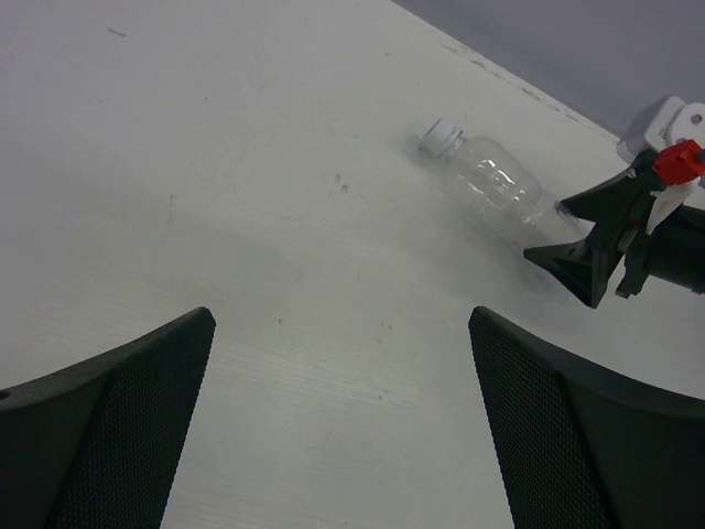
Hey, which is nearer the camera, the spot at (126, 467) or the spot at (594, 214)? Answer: the spot at (126, 467)
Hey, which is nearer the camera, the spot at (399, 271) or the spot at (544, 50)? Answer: the spot at (399, 271)
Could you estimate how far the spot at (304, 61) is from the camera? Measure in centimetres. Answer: 39.9 cm
